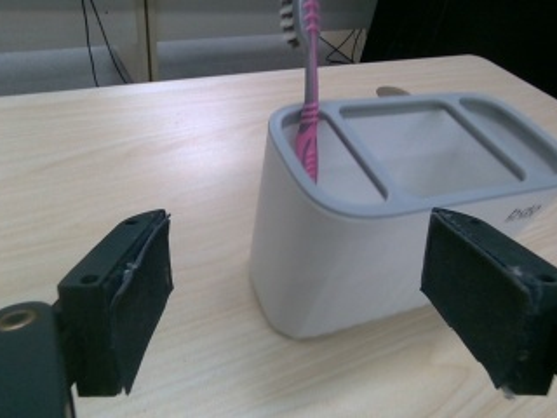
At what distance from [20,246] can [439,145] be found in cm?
27.1

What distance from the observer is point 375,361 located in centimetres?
22.1

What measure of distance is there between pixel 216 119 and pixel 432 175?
20.2cm

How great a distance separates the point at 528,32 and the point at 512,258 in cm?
144.0

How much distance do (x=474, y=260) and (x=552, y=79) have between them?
139.9 cm

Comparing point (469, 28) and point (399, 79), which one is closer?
point (399, 79)

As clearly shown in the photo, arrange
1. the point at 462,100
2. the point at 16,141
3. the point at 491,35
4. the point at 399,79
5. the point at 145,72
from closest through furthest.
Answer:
the point at 462,100 < the point at 16,141 < the point at 399,79 < the point at 491,35 < the point at 145,72

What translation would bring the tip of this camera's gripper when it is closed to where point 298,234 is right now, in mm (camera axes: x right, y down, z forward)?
(3, 4, 47)

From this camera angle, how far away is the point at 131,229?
85 mm

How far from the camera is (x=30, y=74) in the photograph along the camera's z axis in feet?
4.554

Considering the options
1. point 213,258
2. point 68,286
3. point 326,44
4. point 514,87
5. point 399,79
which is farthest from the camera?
point 326,44

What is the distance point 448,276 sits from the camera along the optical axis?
0.091 metres

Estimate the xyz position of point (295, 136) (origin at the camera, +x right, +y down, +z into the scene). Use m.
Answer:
(0.008, -0.035, 0.185)

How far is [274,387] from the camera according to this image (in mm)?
200

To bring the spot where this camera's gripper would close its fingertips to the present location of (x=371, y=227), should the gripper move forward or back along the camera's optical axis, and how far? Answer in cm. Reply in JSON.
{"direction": "forward", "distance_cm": 3.1}

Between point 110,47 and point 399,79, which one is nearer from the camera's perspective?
point 399,79

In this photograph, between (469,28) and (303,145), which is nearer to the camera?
(303,145)

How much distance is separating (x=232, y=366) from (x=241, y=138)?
20.8 centimetres

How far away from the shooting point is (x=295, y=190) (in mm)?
151

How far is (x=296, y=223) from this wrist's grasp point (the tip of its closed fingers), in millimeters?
46

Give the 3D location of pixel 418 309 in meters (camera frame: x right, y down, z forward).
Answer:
(0.092, 0.066, 0.252)

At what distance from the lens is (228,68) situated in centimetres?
175.4

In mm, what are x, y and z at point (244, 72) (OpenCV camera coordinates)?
(-163, -651, 1786)

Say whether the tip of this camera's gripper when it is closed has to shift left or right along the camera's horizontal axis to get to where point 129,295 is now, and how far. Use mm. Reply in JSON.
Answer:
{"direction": "left", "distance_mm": 34}

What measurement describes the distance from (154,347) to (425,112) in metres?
0.201

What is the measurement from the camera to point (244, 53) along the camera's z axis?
6.024ft

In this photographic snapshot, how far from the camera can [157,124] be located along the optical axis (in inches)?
13.34
